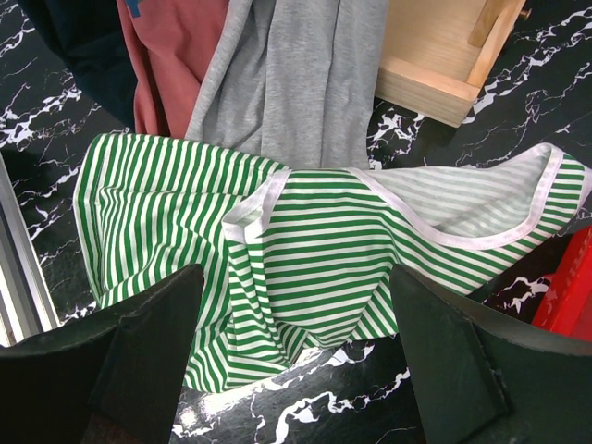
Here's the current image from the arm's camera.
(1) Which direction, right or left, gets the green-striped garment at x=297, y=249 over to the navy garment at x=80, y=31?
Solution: left
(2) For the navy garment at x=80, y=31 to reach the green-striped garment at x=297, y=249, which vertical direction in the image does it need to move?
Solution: down
